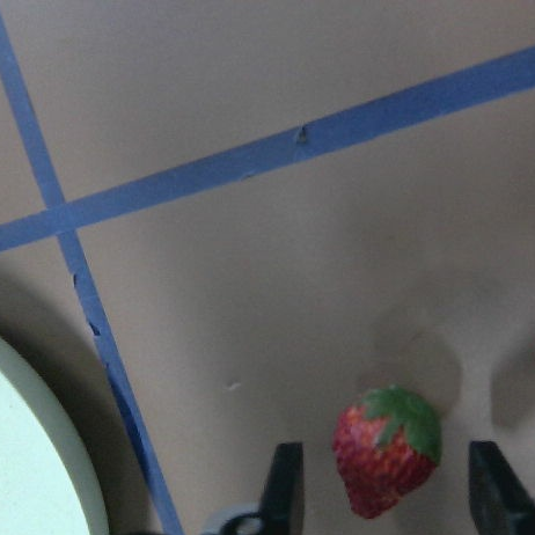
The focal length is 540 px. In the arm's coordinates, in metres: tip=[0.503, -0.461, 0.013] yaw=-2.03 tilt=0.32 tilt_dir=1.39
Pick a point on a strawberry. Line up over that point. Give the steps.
Strawberry: at (387, 433)
Spot straight below the gripper: (385, 473)
Offset right in the picture ≈ 0.002 m
Offset up in the picture ≈ 0.016 m
Picture right, in the arm's axes = (cos(yaw), sin(yaw)) = (cos(-2.03), sin(-2.03)) = (-0.443, -0.896)
Picture up, in the arm's axes = (-sin(yaw), cos(yaw)) = (0.896, -0.443)
Move = offset right · picture right + offset up · picture up = 0.002 · (-0.443, -0.896) + 0.016 · (0.896, -0.443) = (0.013, -0.009) m
Goal = tip + move = (0.503, -0.461) + (0.013, -0.009) = (0.516, -0.470) m
Distance to move = √(0.013² + (-0.009)²) = 0.016 m
Lined up before moving (within 0.02 m)? 0.016 < 0.02, so yes
